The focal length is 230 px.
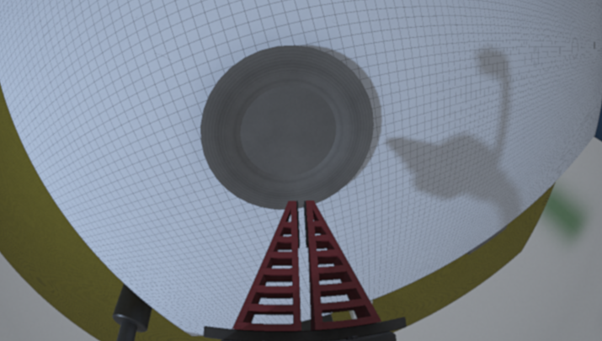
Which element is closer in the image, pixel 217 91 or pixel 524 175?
pixel 217 91

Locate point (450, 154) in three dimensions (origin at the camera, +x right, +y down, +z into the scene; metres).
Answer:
(0.210, -0.020, 0.283)

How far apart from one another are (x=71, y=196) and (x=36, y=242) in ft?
8.610

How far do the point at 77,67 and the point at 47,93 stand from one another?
62mm

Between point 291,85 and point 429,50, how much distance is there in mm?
161

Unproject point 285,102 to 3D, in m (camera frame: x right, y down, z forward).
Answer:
(-0.014, -0.062, 0.206)

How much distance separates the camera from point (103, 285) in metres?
1.543

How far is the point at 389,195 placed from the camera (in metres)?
0.294

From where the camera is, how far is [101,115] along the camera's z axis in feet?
0.571

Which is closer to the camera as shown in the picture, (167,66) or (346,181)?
(167,66)

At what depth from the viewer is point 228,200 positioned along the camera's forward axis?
25.2 centimetres

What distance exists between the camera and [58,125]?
0.161 m

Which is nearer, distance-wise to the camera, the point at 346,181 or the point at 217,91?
the point at 217,91

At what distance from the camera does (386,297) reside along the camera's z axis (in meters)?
2.354

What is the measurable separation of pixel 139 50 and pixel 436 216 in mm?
458

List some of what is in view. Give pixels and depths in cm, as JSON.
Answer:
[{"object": "plate", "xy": [286, 126], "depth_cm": 21.8}]

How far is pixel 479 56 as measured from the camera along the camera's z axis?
218 millimetres

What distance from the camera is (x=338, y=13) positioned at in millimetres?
176
